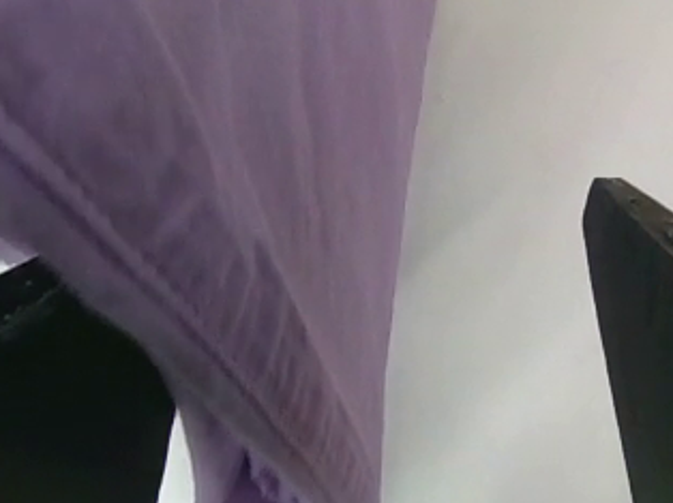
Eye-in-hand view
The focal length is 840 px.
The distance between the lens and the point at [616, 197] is 5.2 inches.
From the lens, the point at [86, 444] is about 4.4 inches away.
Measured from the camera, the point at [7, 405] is 3.7 inches away.
